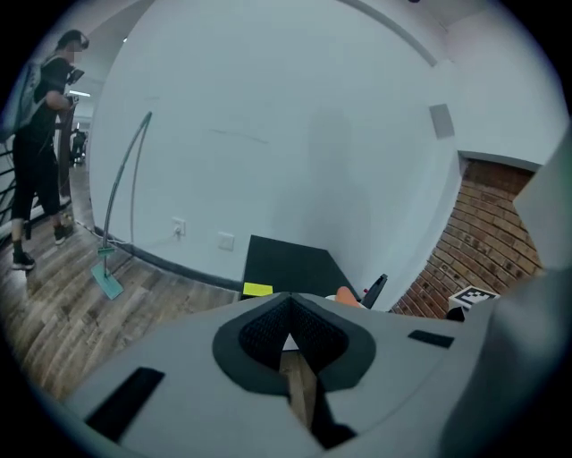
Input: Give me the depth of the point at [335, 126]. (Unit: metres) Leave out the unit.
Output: 0.483
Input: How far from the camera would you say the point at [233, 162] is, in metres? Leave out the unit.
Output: 0.516
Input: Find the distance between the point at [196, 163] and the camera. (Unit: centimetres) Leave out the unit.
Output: 49.7
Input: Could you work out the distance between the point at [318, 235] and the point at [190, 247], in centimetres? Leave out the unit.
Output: 70.1
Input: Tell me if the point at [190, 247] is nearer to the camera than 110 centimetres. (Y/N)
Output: Y
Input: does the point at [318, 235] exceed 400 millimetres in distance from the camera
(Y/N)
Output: Y
